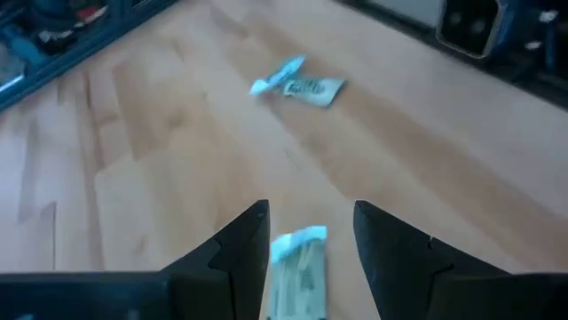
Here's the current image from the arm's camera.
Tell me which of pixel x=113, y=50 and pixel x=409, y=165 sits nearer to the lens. pixel x=409, y=165
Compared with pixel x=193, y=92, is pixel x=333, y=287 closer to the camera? yes
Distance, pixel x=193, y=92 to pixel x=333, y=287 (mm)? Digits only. 241
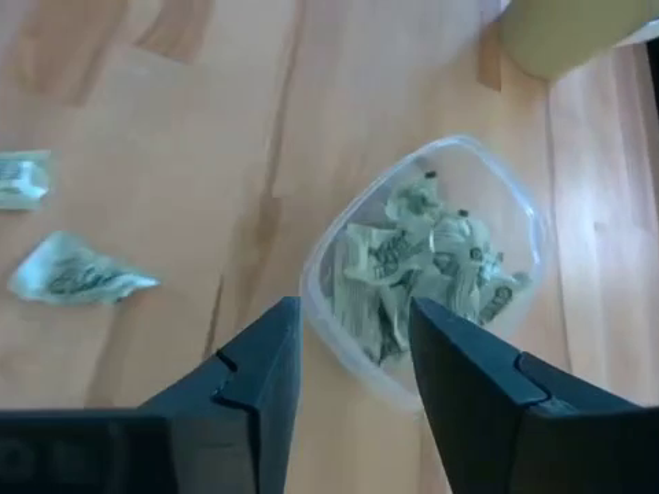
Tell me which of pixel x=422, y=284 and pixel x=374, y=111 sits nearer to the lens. pixel x=422, y=284
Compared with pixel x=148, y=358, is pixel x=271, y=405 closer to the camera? yes
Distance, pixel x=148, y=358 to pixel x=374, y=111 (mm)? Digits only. 201
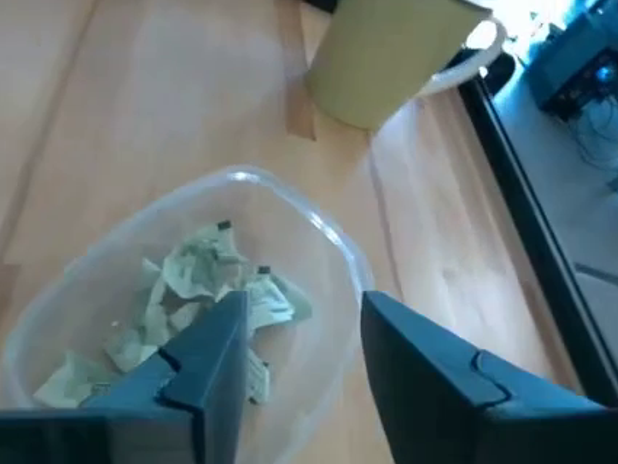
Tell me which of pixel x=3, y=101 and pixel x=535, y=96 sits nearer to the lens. pixel x=3, y=101
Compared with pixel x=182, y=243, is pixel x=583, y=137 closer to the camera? no
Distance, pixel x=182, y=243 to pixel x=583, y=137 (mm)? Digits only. 3428
